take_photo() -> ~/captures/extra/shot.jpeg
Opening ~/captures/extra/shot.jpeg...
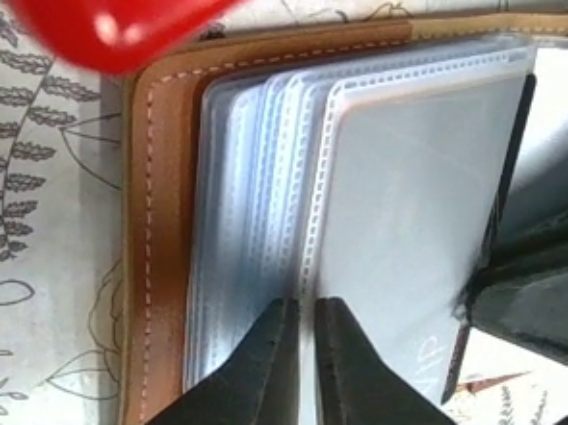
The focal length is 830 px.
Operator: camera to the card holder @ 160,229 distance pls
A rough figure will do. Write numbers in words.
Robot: one hundred thirty-seven millimetres
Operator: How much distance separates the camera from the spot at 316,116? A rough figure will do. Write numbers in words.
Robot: one hundred thirty-six millimetres
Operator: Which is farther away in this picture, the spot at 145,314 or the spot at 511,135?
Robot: the spot at 511,135
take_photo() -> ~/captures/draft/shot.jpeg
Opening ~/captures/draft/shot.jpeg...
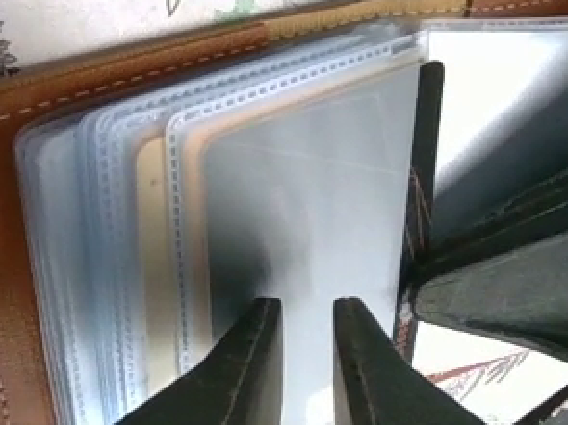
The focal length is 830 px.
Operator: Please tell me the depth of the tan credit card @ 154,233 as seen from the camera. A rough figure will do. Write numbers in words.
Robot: one hundred thirty-four millimetres
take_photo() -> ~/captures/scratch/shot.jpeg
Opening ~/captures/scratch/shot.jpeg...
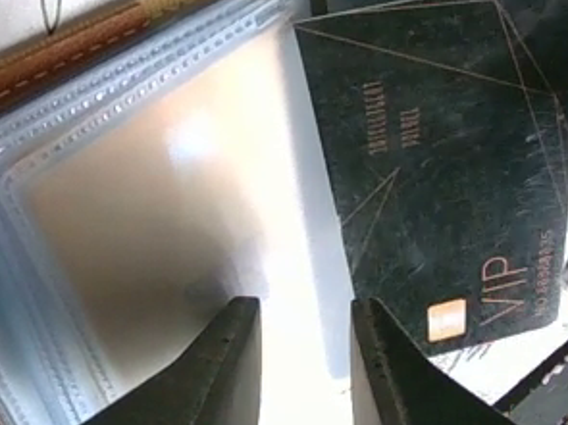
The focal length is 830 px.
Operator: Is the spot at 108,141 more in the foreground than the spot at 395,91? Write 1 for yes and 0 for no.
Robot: 1
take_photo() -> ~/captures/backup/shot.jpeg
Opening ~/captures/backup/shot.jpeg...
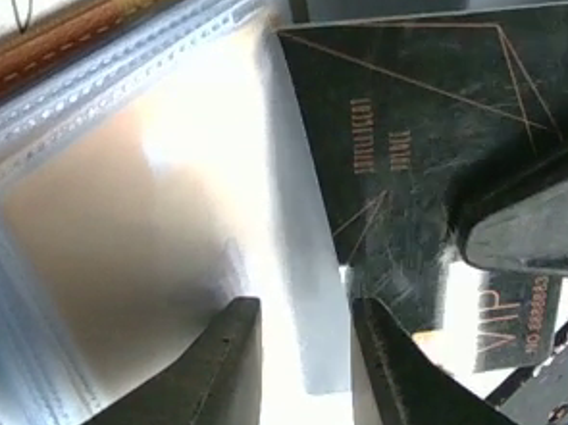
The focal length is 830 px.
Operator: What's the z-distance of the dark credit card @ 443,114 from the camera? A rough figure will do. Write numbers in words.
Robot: one hundred forty millimetres
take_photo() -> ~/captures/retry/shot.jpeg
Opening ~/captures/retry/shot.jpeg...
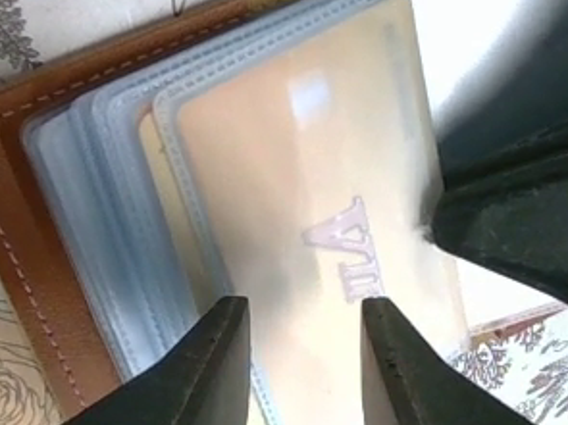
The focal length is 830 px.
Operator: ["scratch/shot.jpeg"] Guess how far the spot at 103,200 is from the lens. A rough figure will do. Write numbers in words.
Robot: one hundred twenty-one millimetres
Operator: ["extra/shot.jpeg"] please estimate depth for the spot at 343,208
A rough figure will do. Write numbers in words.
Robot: one hundred fifty millimetres
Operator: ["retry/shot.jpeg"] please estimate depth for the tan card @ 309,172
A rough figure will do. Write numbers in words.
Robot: one hundred fifty-nine millimetres
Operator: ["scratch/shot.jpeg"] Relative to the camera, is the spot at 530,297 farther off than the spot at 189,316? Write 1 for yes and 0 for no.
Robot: 1
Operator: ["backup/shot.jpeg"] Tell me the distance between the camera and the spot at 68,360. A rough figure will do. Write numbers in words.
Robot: one hundred twenty-seven millimetres
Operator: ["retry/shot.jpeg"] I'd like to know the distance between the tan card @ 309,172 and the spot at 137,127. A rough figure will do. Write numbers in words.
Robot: thirty-six millimetres
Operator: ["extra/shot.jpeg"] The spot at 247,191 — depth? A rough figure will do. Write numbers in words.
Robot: one hundred thirty-six millimetres
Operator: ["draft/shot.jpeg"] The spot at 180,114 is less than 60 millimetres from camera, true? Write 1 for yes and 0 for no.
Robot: 0
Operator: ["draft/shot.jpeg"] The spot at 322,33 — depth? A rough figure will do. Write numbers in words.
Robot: one hundred forty-five millimetres
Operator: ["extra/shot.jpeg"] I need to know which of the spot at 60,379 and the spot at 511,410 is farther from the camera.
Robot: the spot at 511,410
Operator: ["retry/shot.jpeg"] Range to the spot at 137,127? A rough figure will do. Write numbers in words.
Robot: one hundred thirty-nine millimetres
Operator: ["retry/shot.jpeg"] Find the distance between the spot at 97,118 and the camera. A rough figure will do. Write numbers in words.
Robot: one hundred thirty-five millimetres
